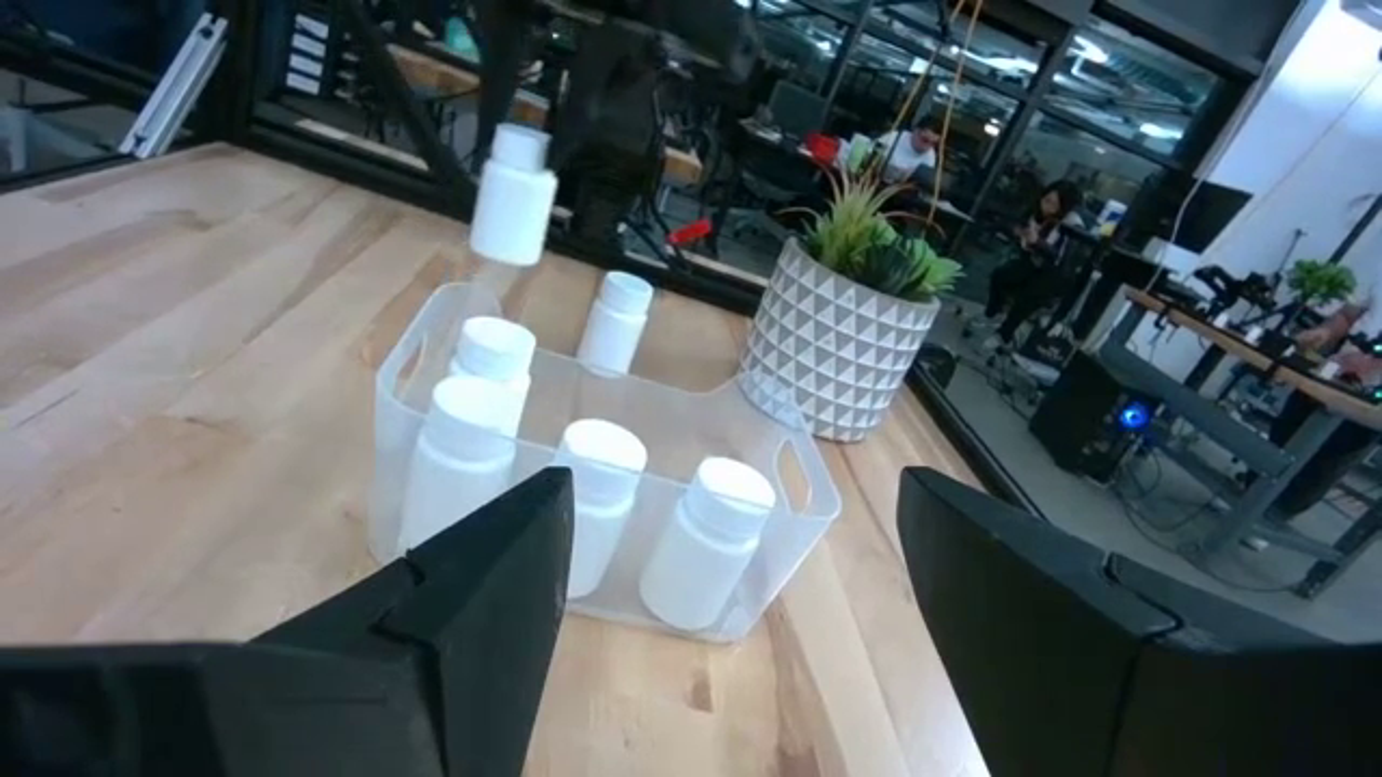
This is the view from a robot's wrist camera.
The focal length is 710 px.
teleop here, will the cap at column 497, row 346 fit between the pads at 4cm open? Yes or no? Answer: yes
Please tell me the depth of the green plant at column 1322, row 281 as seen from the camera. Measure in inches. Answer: Somewhere near 104.8in.
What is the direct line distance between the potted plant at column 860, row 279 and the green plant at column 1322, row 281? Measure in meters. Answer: My estimate is 3.163m.
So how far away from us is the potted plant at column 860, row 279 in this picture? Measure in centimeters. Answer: 52.8cm or so.
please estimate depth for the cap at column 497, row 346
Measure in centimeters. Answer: Estimated at 28.0cm.
